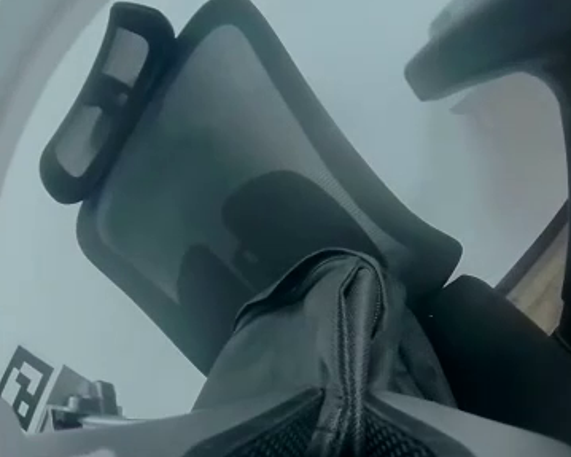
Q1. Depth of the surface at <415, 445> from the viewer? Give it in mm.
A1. 46

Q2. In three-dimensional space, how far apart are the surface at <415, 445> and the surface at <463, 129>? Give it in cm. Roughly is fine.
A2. 40

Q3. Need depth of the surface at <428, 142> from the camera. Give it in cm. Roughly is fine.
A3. 30

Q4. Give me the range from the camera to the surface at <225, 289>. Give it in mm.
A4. 369

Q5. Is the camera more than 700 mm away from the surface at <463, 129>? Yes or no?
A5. No

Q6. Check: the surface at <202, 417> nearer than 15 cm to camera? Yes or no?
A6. Yes

